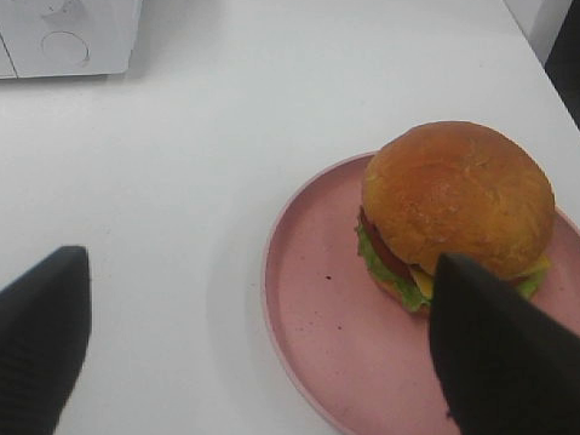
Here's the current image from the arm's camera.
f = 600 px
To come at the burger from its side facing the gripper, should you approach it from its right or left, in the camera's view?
left
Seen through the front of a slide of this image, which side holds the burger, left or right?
right
